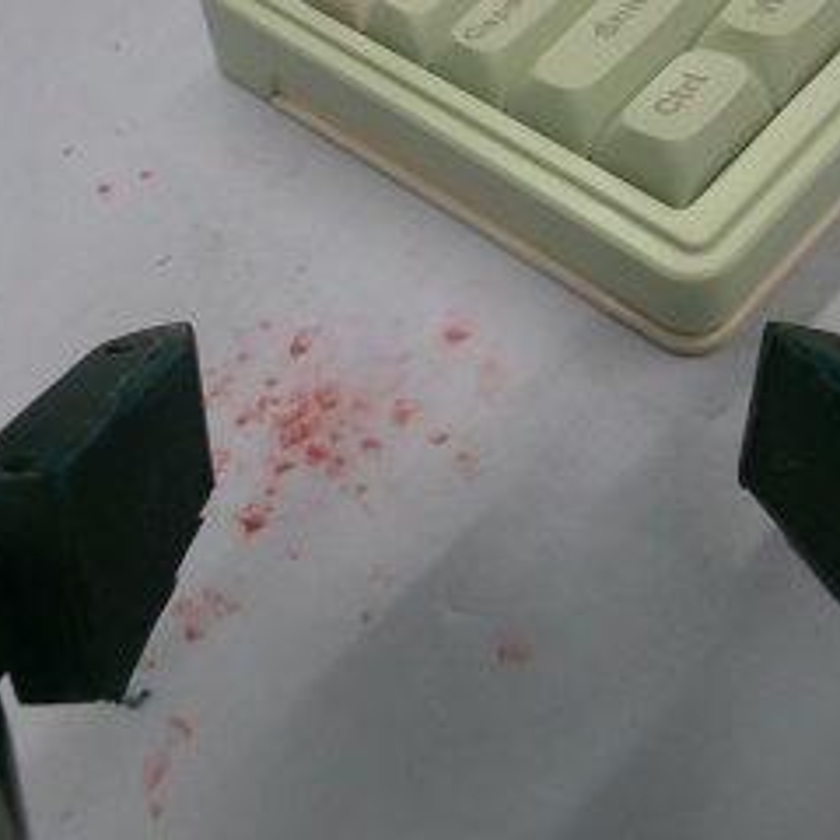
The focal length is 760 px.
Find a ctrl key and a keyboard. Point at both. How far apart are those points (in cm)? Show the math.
Ctrl key: at (698, 113), depth ≈ 11.0 cm
Keyboard: at (652, 134), depth ≈ 11.1 cm
Gap in the image plane ≈ 0.7 cm
Depth gap = 11.1 − 11.0 = 0.1 cm
Distance = √(gap in the image plane² + depth gap²) = √(0.7² + 0.1²) = 0.7 cm
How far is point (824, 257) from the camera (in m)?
0.126
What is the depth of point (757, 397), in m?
0.097
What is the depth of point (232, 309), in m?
0.161
